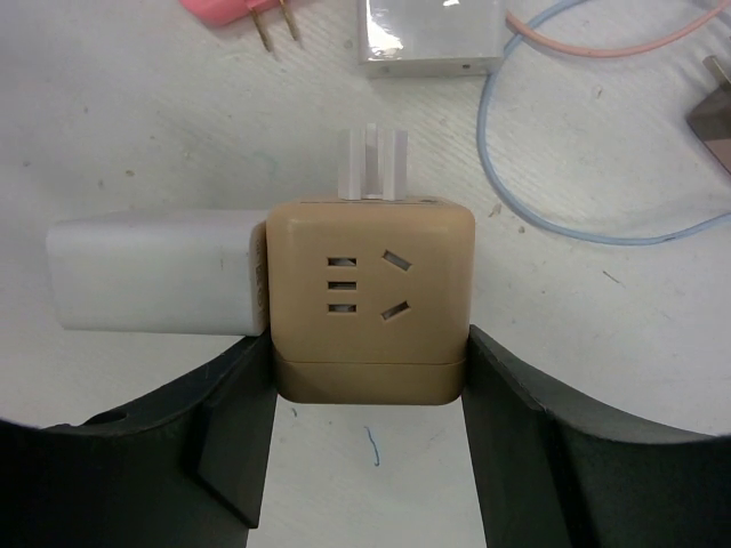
Query: Distance of the spot at pixel (329, 259) from the lens, in cm?
Result: 11.8 centimeters.
Query: Would you say the spot at pixel (388, 242) sits under 9.3 centimeters away from the camera?
Result: No.
Query: As seen in the photo, which lies farther from the camera: the spot at pixel (272, 367) or the spot at pixel (199, 207)?
Result: The spot at pixel (199, 207).
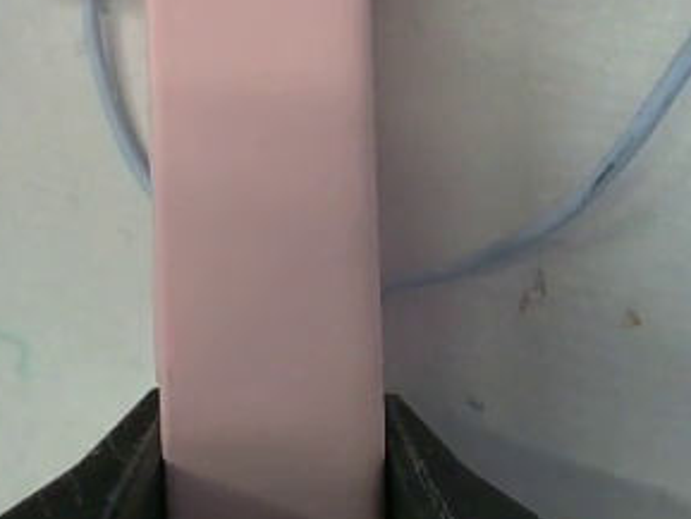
Query: Distance of the spot at pixel (596, 34) from the lens, in cm?
Result: 14.2 centimeters.
Query: Would you say the spot at pixel (280, 230) sits under 5 centimeters away from the camera?
Result: No.
Query: As seen in the photo, which lies farther from the camera: the spot at pixel (350, 221) or the spot at pixel (594, 324)?
Result: The spot at pixel (594, 324).
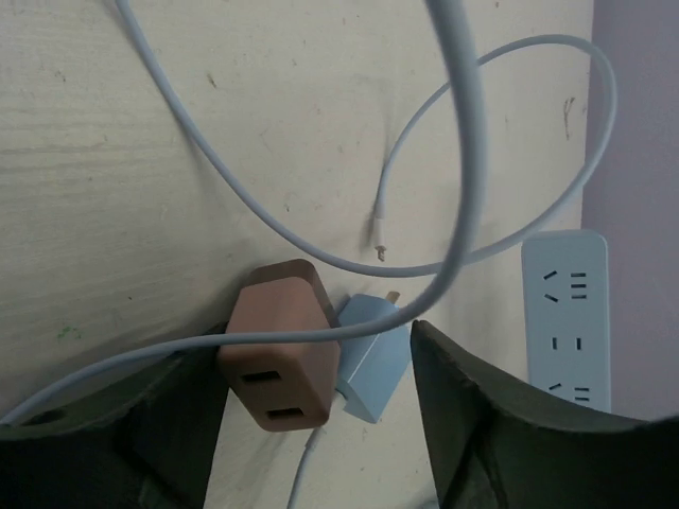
Query: Distance of the spot at pixel (311, 306) from the lens, in cm?
Result: 13.7 centimeters.
Query: Would you say the spot at pixel (237, 472) sits under 30 centimeters away from the camera?
Result: Yes.
Query: As seen in the photo, which lies farther from the camera: the spot at pixel (626, 404) or the spot at pixel (312, 216)?
Result: The spot at pixel (626, 404).
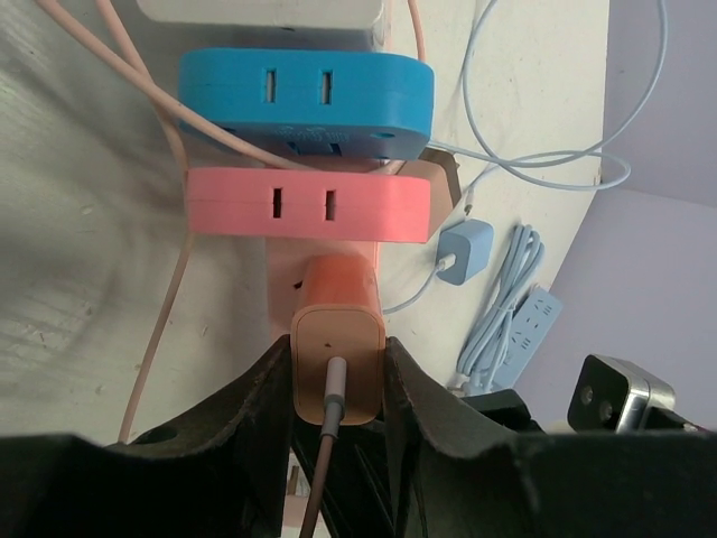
Query: Distance of the spot at pixel (137, 365) from the lens, in cm?
Result: 17.0 centimeters.
Query: Would you say the spot at pixel (616, 284) sits under 39 centimeters away from the camera?
Result: No.
Query: As seen in the photo, which lies farther from the camera: the spot at pixel (254, 407) or the spot at pixel (56, 65)?
Result: The spot at pixel (56, 65).
